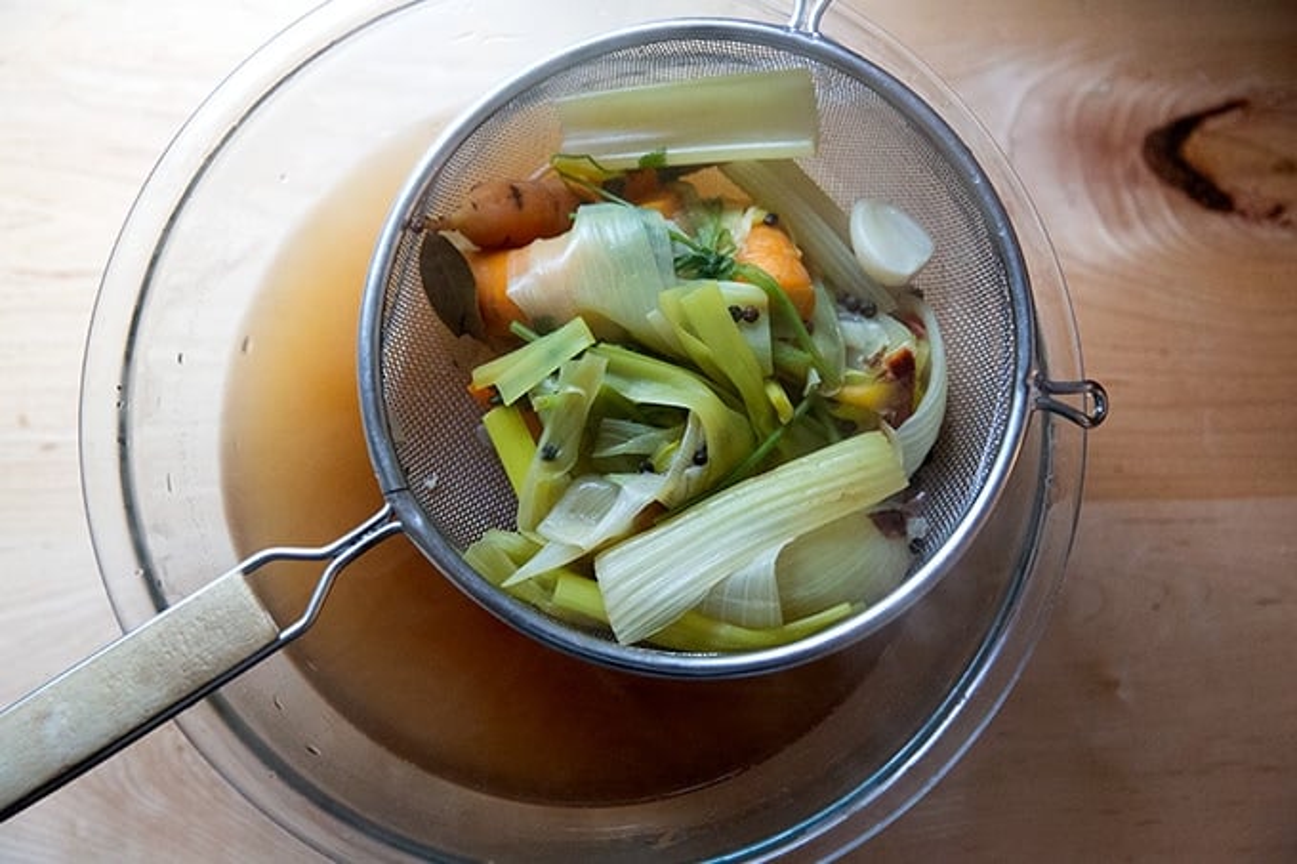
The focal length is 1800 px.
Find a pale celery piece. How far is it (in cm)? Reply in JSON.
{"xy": [741, 529], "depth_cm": 50.4}
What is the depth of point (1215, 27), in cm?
61.2
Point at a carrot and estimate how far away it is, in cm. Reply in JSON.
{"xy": [512, 212], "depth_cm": 54.0}
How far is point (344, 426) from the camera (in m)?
0.571
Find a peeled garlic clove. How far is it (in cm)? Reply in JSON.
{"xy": [887, 243], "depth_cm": 54.5}
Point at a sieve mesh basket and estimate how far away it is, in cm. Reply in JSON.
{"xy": [842, 166], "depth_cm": 58.2}
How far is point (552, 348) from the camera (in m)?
0.519
